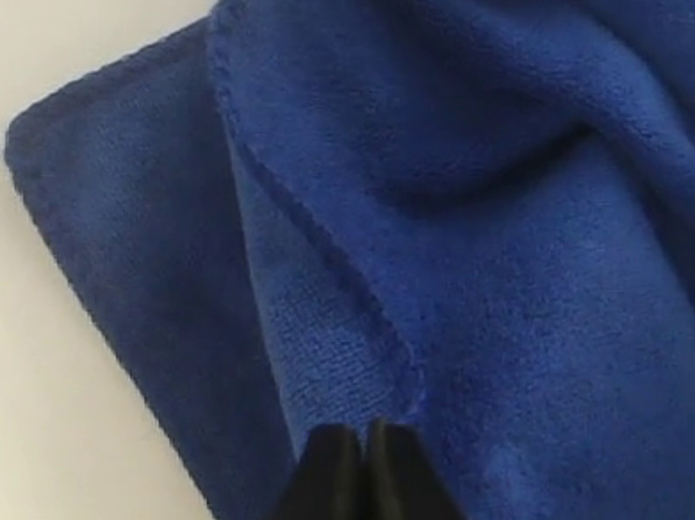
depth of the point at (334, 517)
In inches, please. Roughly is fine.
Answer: 4in
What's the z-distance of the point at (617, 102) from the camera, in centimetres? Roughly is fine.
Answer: 19cm
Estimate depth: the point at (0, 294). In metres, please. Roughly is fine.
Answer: 0.19m
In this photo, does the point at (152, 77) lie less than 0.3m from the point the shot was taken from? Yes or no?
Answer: yes
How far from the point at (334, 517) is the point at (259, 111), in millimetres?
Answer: 115mm
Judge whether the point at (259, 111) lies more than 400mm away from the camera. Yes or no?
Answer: no
